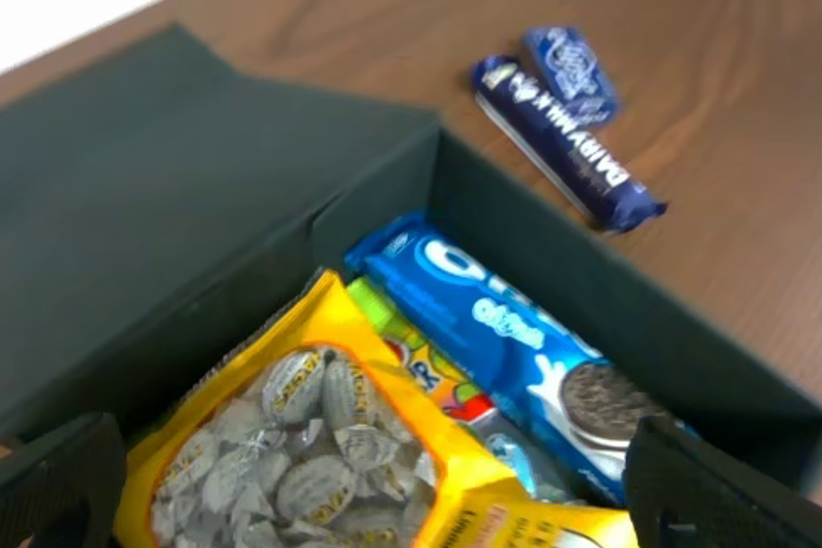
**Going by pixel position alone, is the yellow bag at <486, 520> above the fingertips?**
No.

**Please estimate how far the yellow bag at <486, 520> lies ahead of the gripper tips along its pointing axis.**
I'd say 0.036 m.

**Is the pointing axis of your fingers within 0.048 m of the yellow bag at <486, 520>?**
No.

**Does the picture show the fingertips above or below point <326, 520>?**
In the picture, the fingertips are above point <326, 520>.

